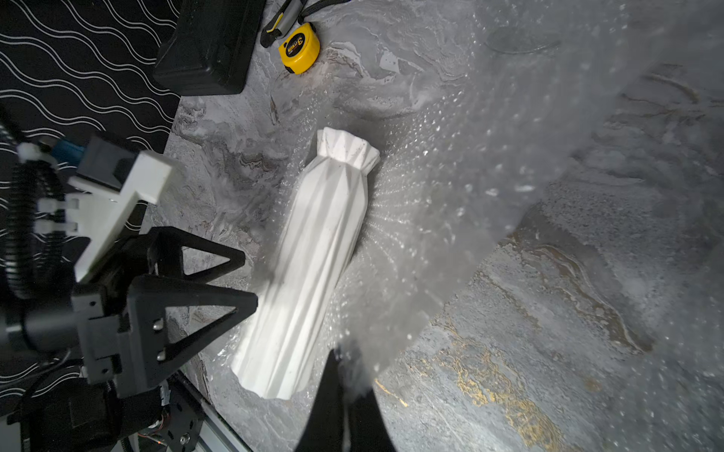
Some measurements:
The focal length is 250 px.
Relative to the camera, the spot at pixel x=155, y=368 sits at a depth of 164 millimeters.
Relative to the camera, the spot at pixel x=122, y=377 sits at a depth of 159 millimeters.
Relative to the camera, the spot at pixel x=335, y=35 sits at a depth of 361 millimeters.
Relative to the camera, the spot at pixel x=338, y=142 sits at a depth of 277 millimeters.
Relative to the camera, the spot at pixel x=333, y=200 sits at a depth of 262 millimeters.
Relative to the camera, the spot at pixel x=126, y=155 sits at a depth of 182 millimeters.
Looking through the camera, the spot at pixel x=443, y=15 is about 290 millimeters away.
